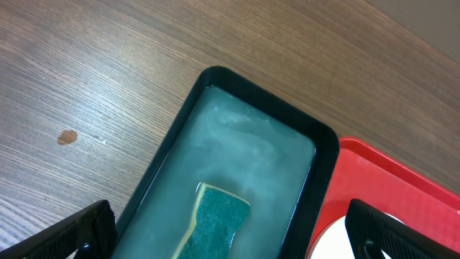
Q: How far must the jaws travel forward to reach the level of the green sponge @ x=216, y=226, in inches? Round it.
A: 4in.
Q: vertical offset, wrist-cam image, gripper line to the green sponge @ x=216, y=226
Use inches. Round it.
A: 5in down.
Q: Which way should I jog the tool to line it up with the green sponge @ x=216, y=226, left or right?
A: Left.
